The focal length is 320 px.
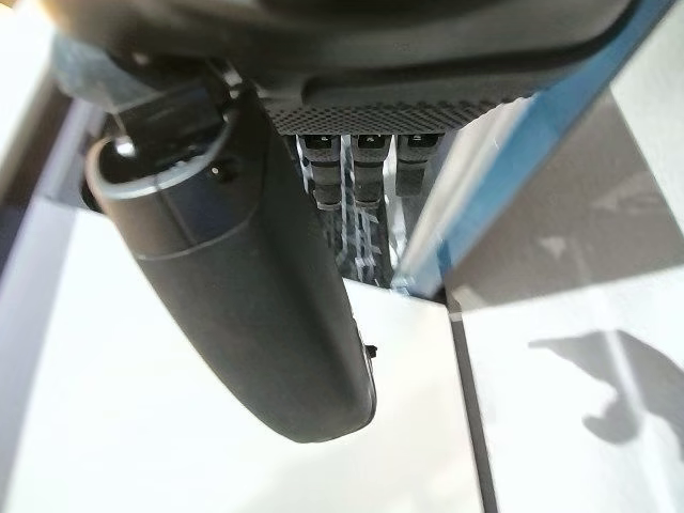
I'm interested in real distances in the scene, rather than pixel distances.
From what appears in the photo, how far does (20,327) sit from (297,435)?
11.85 inches

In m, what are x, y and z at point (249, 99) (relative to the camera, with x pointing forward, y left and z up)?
(0.052, 0.015, 0.027)

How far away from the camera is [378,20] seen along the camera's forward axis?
46mm

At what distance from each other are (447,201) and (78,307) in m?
0.388

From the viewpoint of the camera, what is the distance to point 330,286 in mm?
72

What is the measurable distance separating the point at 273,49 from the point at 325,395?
0.236 feet

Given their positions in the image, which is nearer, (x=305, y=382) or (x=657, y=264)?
(x=305, y=382)

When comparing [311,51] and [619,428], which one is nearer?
[311,51]

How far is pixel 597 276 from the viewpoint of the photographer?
2.011 ft

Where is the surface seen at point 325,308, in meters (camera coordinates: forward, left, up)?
(0.070, 0.003, -0.009)

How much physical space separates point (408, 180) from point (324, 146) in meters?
0.052

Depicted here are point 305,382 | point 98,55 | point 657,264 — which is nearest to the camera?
point 98,55

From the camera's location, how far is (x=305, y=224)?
63 mm

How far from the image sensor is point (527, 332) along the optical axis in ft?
2.300

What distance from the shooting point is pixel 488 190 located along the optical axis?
344 mm

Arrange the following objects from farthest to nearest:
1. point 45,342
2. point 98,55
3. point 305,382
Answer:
1. point 45,342
2. point 305,382
3. point 98,55

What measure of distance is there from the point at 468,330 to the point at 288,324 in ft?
2.690

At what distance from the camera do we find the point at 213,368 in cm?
7.1

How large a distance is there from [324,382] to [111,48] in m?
0.071

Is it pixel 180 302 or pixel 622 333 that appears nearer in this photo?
pixel 180 302

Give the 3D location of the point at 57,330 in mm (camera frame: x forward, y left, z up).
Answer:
(277, 244, -54)

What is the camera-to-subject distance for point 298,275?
6.2 centimetres

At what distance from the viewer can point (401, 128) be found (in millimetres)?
92
